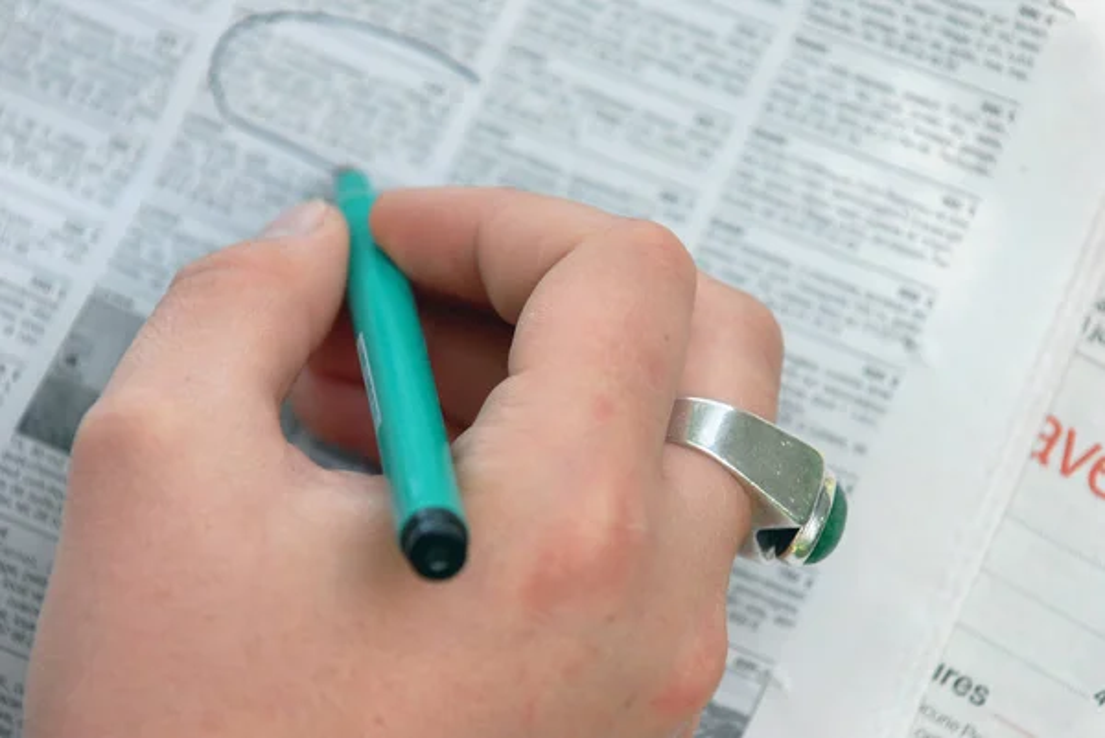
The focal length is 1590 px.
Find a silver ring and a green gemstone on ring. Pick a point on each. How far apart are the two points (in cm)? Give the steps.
Silver ring: pixel (768, 479), depth ≈ 28.0 cm
Green gemstone on ring: pixel (831, 529), depth ≈ 29.3 cm
Offset across the image ≈ 1.7 cm
Depth offset = 29.3 - 28.0 = 1.3 cm
Straight-line distance = √(offset across the image² + depth offset²) = √(1.7² + 1.3²) = 2.1 cm
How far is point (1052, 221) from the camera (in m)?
0.34
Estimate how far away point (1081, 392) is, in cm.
33.6
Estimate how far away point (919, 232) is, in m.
0.34
